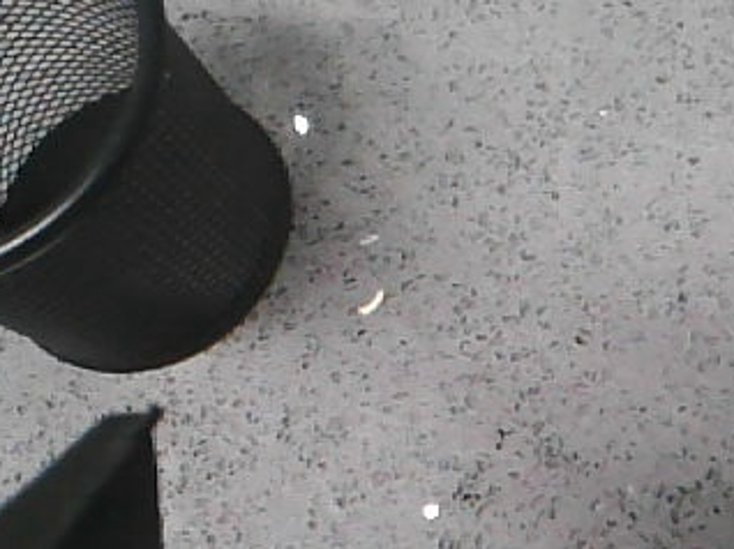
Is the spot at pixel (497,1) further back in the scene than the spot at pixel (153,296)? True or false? true
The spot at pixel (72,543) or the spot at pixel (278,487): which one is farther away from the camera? The spot at pixel (278,487), by depth.
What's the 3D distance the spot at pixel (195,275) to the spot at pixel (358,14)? About 98 millimetres apart.
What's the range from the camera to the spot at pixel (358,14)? I'd say 320 millimetres.
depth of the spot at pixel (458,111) Somewhere near 304 millimetres.
